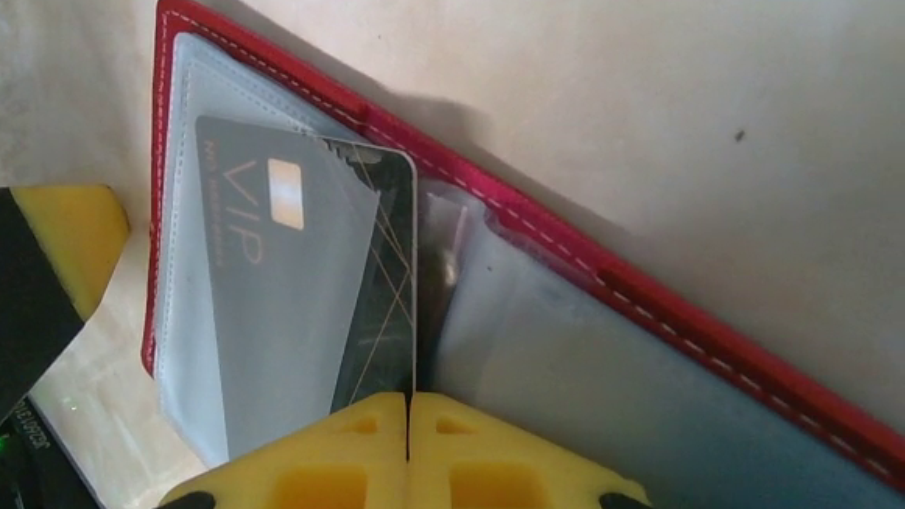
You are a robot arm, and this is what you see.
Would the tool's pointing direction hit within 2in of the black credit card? Yep
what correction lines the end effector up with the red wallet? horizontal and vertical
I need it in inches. Correction is 0.9in right and 1.2in up.
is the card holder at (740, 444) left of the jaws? Nope
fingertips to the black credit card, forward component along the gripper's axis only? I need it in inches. 1.1in in the pointing direction.
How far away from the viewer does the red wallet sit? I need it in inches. 3.0in, roughly.
